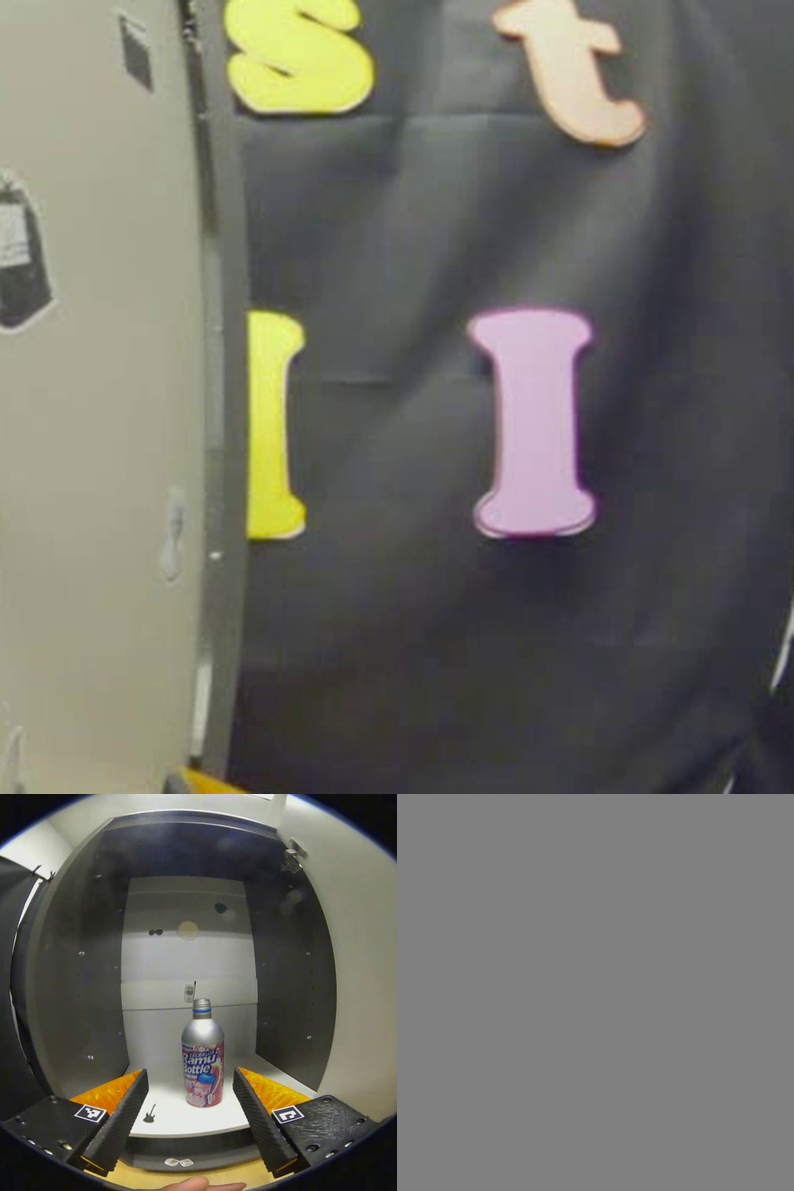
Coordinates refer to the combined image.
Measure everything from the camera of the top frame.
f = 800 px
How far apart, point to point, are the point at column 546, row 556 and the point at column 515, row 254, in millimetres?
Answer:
423mm
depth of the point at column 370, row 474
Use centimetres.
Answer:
96.9cm
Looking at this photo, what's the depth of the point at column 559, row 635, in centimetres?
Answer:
101.3cm
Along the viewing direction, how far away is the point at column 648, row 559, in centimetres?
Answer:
103.1cm
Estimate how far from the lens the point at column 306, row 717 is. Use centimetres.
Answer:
95.4cm
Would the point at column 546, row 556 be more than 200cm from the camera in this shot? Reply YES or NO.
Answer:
NO
